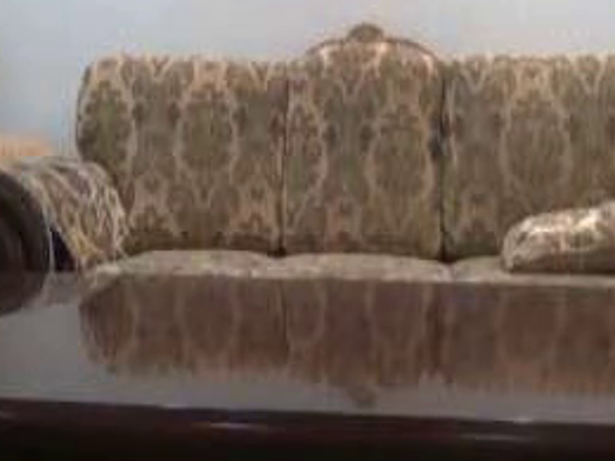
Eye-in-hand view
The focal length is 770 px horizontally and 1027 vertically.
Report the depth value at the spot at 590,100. 2517 mm
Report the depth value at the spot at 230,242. 2616 mm
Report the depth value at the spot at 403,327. 1237 mm
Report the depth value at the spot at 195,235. 2622 mm
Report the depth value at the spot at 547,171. 2500 mm
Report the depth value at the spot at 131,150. 2683 mm
